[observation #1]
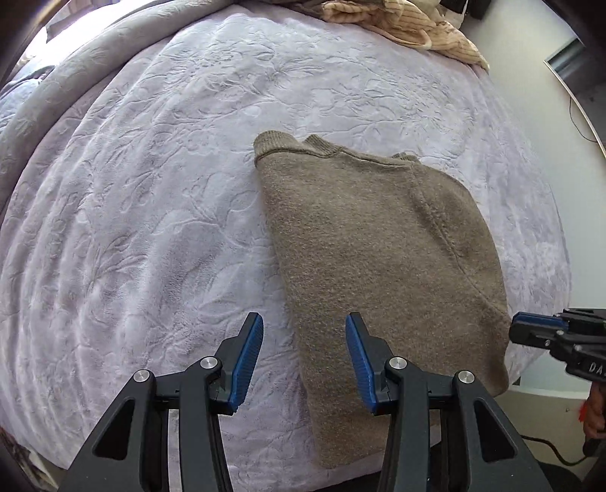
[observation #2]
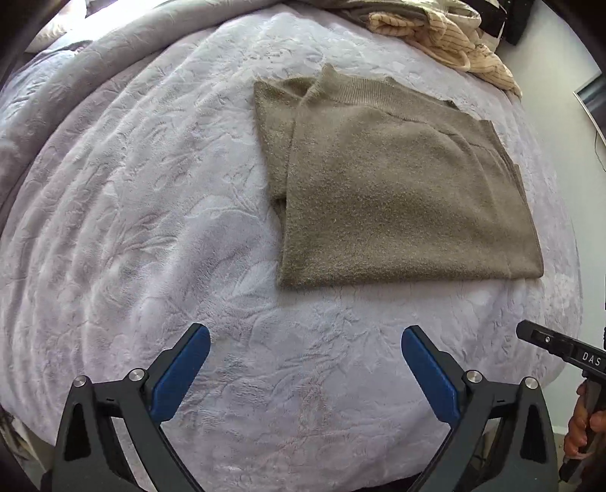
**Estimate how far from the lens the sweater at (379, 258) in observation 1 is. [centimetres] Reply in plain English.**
18.0 centimetres or so.

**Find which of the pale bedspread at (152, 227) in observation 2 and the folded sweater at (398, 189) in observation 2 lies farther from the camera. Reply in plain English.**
My answer is the folded sweater.

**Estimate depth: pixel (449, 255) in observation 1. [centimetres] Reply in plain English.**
Somewhere near 19.9 centimetres.

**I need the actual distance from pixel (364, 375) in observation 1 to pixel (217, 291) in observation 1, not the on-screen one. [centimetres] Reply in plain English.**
Straight line: 14.6 centimetres.

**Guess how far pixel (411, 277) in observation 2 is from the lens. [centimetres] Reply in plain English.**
19.8 centimetres.

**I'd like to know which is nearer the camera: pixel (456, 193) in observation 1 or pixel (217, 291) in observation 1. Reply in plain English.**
I'd say pixel (217, 291) in observation 1.

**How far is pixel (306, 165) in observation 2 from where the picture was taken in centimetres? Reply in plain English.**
20.6 centimetres, roughly.

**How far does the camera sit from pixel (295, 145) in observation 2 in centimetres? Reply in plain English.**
Looks like 21.3 centimetres.

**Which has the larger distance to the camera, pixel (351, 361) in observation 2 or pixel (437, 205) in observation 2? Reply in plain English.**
I think pixel (437, 205) in observation 2.

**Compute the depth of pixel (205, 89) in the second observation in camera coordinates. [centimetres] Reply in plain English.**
The camera is 21.9 centimetres from pixel (205, 89) in the second observation.

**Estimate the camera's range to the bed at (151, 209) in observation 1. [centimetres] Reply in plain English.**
It's about 18.7 centimetres away.

